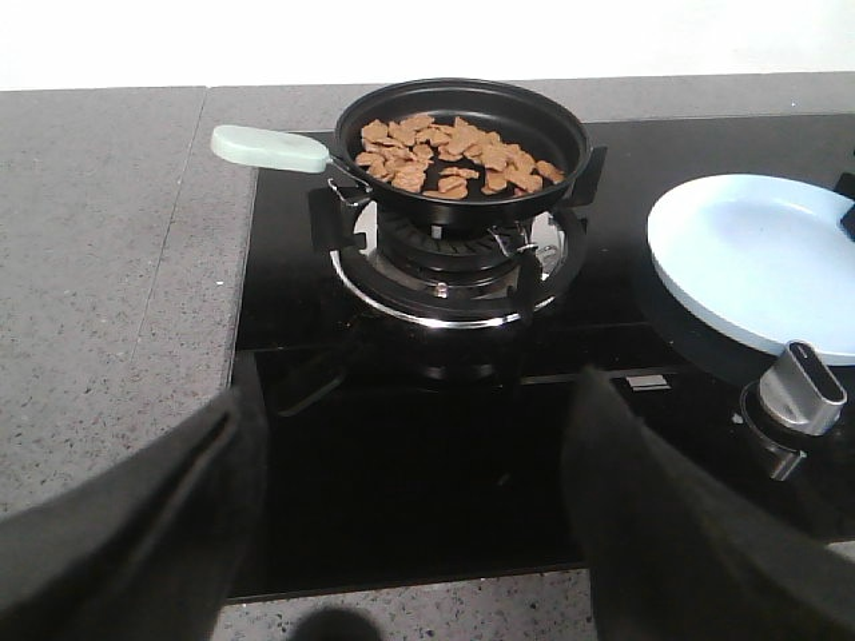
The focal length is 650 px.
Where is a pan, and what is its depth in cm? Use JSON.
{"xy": [527, 119], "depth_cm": 46.4}
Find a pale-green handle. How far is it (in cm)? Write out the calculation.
Location: (242, 146)
Endpoints: (212, 140), (329, 158)
Span in the image = √((329 − 212)² + (158 − 140)²) = 118 px
Real span ≈ 6.2 cm
Distance = focal length × real span ÷ span in the image = 650 × 6.2 ÷ 118 = 34.2 cm
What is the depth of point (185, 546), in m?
0.084
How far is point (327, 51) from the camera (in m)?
0.645
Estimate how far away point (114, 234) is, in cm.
48.0
